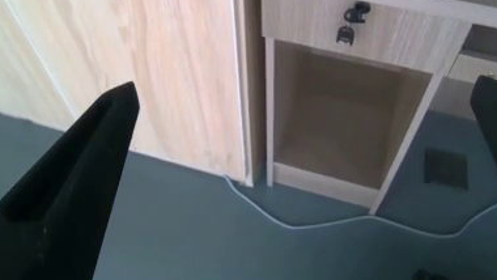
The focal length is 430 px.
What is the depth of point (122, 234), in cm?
108.2
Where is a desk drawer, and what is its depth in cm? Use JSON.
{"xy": [410, 39], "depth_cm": 63.9}
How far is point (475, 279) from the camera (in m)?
1.03
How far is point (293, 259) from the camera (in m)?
1.05
